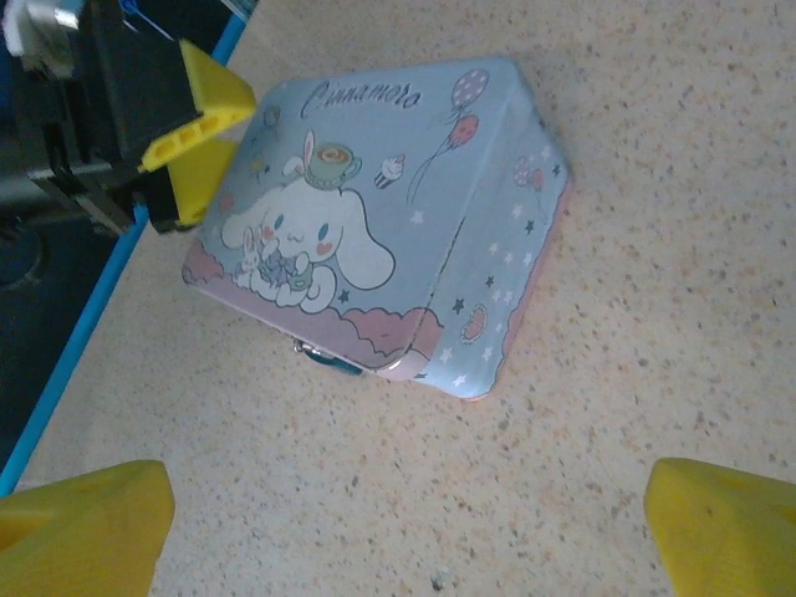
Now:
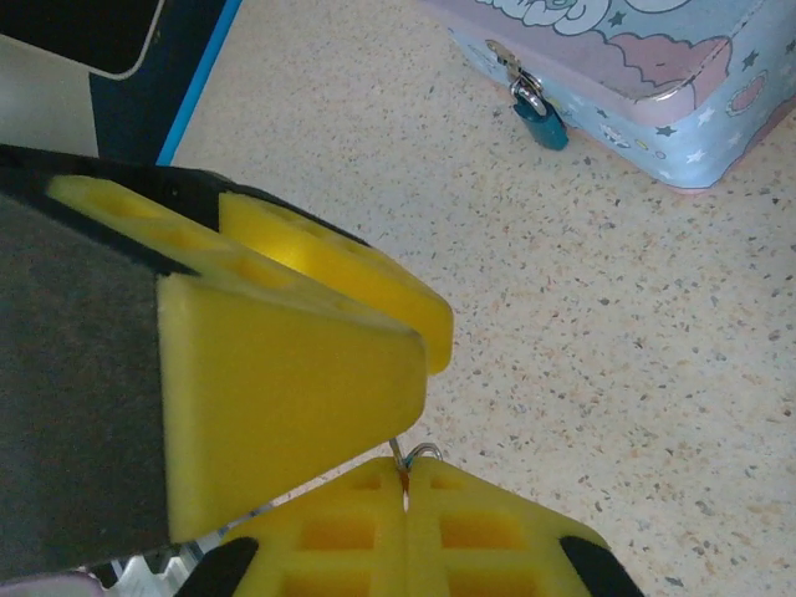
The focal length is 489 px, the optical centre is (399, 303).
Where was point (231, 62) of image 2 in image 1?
[140, 278]
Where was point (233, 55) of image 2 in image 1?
[143, 268]
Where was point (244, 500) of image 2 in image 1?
moved
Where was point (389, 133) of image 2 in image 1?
[301, 523]
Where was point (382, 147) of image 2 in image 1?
[291, 539]
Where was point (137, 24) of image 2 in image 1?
moved
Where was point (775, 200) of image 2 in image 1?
out of view
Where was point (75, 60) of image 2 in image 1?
moved
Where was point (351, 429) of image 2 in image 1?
moved
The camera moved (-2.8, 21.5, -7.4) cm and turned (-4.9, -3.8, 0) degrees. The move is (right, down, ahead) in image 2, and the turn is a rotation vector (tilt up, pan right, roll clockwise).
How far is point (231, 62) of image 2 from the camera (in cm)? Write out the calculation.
In image 1: (140, 278)
Lens distortion: small
With the camera's turn undone = (140, 278) rotated by (4.9, 3.8, 0) degrees = (178, 237)
Parallax in y = 237 − 62 = 175 px
Pixels from centre = 237 − 303 = -66 px
Depth = (focal length × move down − pixels from centre × move ahead) / parallax = (489 × 21.5 − (-66) × (-7.4)) / 175 = (10513.5 − 488.4) / 175 = 10025.1 / 175 = 57.3 cm
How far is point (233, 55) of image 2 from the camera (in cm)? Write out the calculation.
In image 1: (143, 268)
Lens distortion: small
With the camera's turn undone = (143, 268) rotated by (4.9, 3.8, 0) degrees = (181, 227)
Parallax in y = 227 − 55 = 172 px
Pixels from centre = 227 − 303 = -76 px
Depth = (focal length × move down − pixels from centre × move ahead) / parallax = (489 × 21.5 − (-76) × (-7.4)) / 172 = (10513.5 − 562.4) / 172 = 9951.1 / 172 = 57.9 cm
